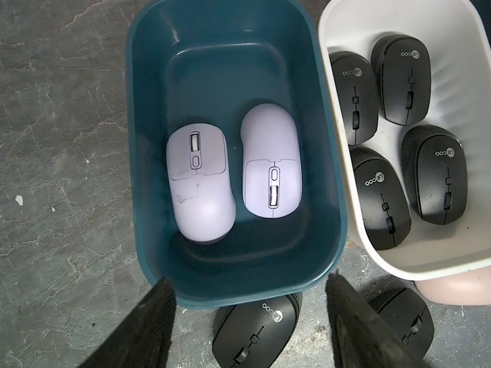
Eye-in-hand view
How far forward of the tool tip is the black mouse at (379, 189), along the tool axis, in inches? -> About 5.4in along the axis.
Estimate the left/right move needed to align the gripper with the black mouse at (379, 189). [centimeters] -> Around 12.4cm to the right.
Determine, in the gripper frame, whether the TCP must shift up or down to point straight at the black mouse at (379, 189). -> The gripper should go down.
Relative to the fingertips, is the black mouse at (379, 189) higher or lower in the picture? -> The black mouse at (379, 189) is higher in the picture.
